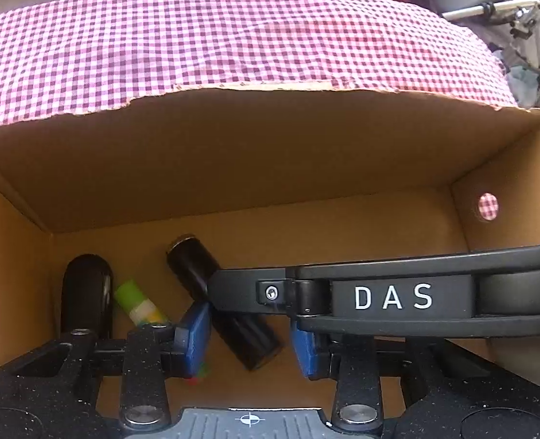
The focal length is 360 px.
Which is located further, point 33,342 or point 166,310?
point 166,310

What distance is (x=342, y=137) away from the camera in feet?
0.50

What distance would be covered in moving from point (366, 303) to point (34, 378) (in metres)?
0.08

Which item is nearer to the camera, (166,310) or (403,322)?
(403,322)

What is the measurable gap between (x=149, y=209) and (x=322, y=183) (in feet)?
0.31

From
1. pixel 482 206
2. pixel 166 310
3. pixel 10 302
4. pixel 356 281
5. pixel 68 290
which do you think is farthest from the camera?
pixel 482 206

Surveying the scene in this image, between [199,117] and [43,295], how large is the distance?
0.12 m

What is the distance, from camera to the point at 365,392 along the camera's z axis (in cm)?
6.8

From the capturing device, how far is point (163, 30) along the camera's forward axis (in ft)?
0.80

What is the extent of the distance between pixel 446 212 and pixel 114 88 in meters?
0.25

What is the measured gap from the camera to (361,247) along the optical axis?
0.728 feet

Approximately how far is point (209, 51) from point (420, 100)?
0.17m

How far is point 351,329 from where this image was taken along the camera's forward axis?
0.08m

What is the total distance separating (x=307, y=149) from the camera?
0.518 ft

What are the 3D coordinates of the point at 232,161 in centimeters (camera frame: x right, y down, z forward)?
(-1.6, -2.5, 15.4)

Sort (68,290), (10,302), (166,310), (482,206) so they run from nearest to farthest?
(10,302)
(68,290)
(166,310)
(482,206)

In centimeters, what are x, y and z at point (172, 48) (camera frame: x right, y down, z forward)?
(-7.1, -12.7, 24.1)

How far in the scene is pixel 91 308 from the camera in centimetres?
16.2

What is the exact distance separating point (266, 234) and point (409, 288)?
0.14m

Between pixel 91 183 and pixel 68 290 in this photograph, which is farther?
pixel 68 290

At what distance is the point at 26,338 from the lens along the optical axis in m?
0.12

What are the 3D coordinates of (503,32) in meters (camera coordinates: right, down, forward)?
(1.051, -0.834, 1.211)

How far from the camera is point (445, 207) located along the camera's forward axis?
249 mm
